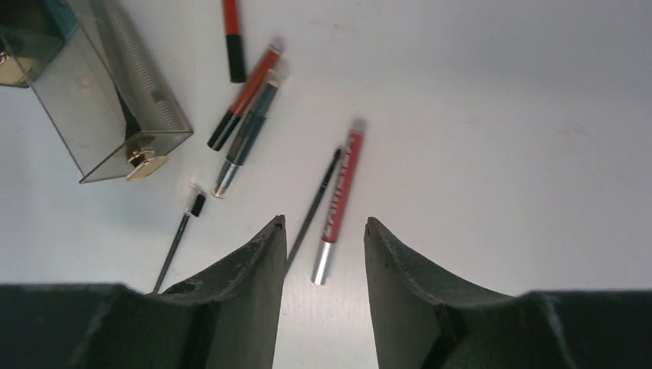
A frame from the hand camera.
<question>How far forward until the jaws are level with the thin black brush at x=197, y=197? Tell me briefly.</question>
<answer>10.7 centimetres forward.</answer>
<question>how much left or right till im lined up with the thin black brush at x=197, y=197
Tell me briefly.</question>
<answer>Approximately 12.3 centimetres left.</answer>
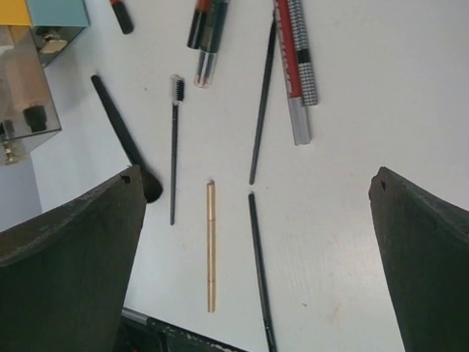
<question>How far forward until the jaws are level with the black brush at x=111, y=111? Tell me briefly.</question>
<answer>27.0 centimetres forward.</answer>
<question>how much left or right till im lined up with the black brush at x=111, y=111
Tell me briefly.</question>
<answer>Approximately 19.1 centimetres left.</answer>
